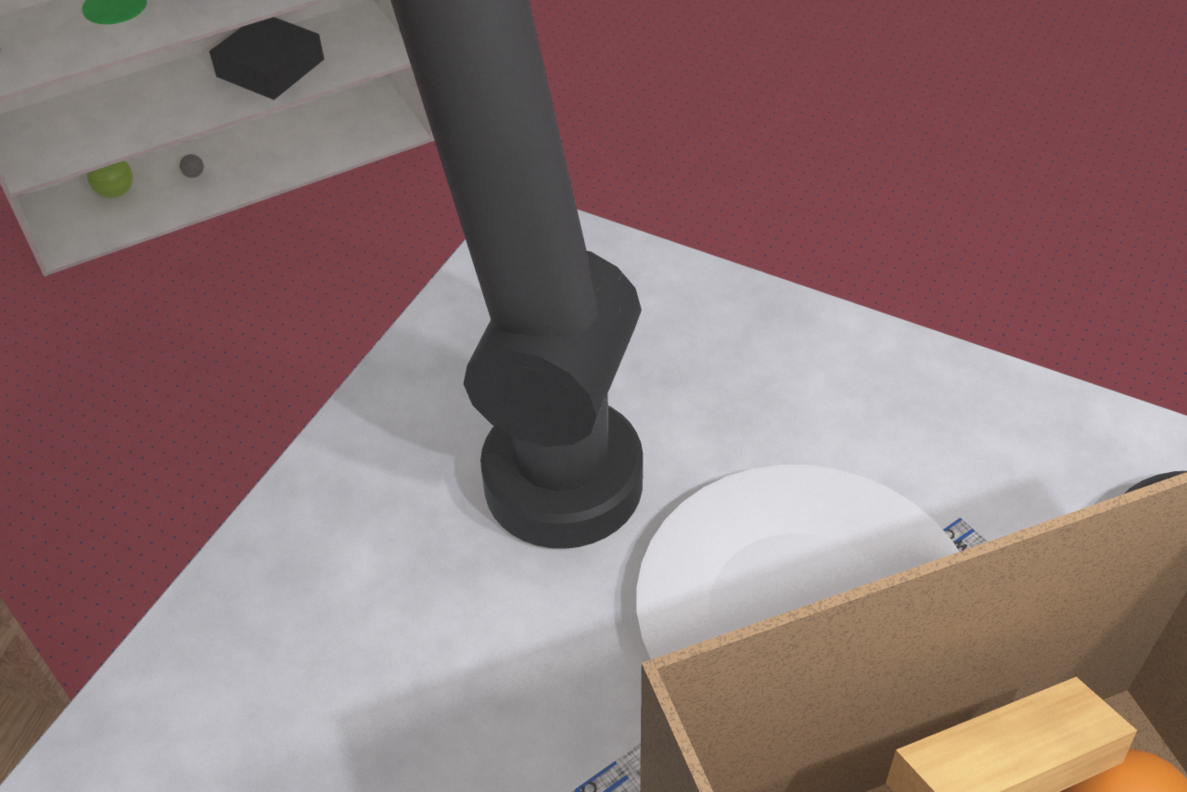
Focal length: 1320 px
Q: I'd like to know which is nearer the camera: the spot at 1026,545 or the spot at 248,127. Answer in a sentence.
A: The spot at 1026,545 is closer to the camera.
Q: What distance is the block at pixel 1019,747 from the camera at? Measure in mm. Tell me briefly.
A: Depth: 584 mm.
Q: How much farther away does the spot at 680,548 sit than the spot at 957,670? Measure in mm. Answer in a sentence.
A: Depth difference is 169 mm.
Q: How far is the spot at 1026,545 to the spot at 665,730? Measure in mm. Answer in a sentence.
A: I get 175 mm.
